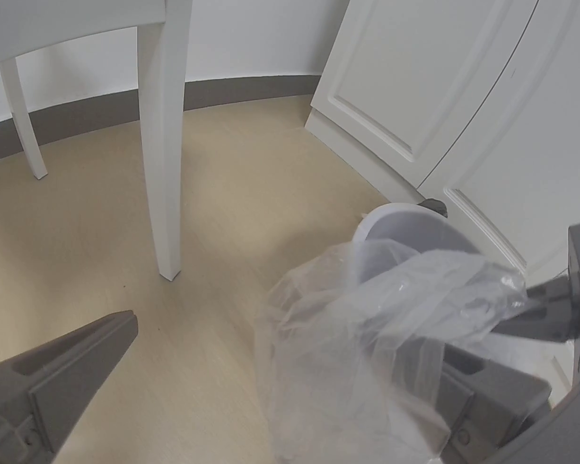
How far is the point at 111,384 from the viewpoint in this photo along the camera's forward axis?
0.242 meters

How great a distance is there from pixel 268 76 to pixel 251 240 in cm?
62.8

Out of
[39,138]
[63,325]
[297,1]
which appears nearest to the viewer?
[63,325]

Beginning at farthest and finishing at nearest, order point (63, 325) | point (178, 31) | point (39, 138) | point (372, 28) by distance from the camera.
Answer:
point (372, 28)
point (39, 138)
point (63, 325)
point (178, 31)

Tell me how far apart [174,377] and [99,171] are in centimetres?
42.7

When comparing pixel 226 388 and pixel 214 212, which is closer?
pixel 226 388

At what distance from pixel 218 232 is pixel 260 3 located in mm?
643

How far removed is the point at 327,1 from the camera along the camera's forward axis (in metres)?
0.634

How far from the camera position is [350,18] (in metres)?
0.488

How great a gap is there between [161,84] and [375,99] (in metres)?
0.590

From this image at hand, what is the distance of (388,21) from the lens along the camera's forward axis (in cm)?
43.7

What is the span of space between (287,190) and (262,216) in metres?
0.110

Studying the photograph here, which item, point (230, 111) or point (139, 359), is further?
point (230, 111)

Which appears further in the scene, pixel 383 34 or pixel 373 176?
pixel 373 176

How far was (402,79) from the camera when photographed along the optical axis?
496 millimetres

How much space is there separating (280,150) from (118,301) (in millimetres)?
539

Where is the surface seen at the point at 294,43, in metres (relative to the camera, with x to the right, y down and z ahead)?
(0.042, -0.649, 0.703)

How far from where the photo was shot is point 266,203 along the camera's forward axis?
0.523 m

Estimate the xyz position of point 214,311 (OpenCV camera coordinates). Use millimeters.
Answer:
(-112, 125, 357)

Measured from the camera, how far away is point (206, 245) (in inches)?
16.31

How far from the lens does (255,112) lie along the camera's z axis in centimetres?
75.1

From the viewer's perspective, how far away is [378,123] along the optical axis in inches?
23.47

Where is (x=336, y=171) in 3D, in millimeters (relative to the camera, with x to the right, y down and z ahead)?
(136, -170, 689)
